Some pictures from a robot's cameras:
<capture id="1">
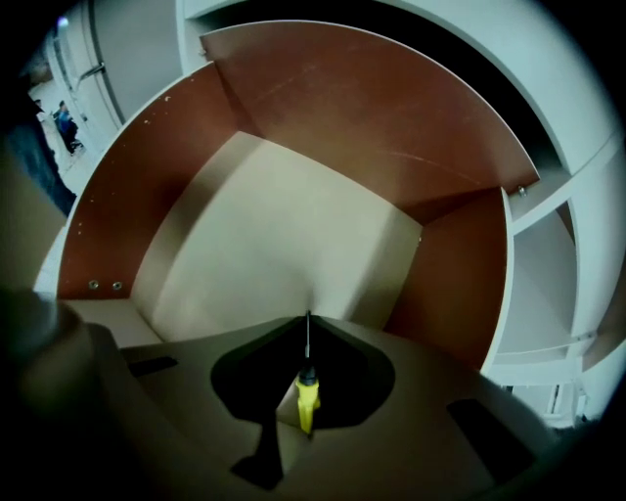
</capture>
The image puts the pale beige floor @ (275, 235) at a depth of 13.8 cm.
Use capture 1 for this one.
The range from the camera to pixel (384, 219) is 14.9 cm.
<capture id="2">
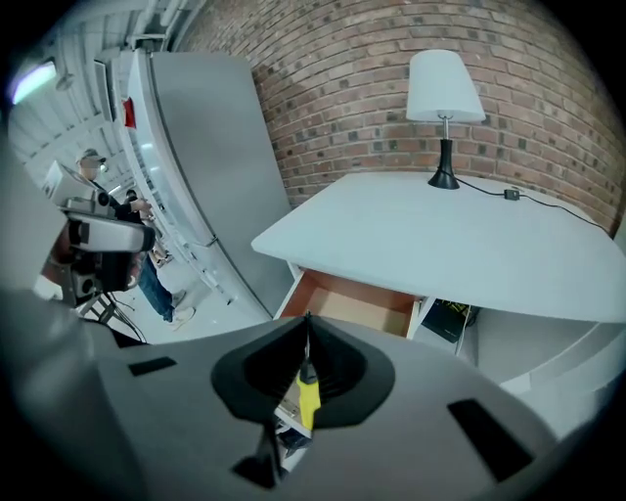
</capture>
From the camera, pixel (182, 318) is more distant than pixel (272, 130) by 30.0 cm.
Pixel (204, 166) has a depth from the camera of 45.1 cm.
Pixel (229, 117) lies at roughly 47.4 cm from the camera.
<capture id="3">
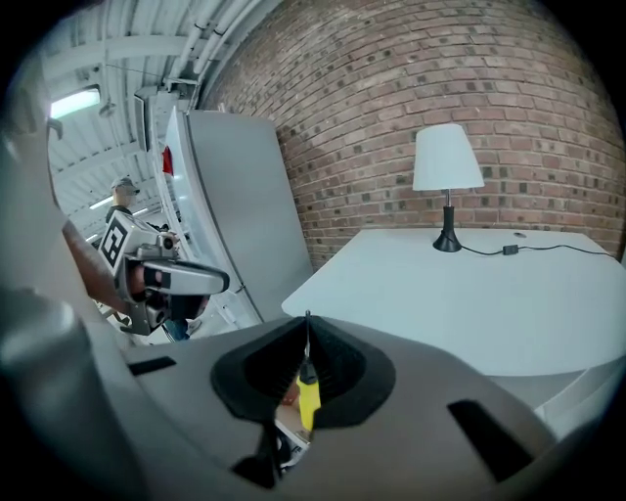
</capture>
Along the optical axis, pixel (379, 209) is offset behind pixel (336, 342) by 61.5 cm.
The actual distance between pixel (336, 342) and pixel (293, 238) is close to 85.4 cm.
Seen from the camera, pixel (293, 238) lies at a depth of 91.2 cm.
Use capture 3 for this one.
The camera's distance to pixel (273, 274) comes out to 78.3 cm.
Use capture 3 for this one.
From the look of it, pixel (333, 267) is 50.2 cm from the camera.
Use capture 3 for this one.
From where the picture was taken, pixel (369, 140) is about 57.1 cm away.
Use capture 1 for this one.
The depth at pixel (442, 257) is 10.5 cm.
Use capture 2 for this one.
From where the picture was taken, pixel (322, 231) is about 28.5 cm away.
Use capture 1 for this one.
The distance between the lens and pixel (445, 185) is 9.2 cm.
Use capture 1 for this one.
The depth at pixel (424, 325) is 8.9 cm.
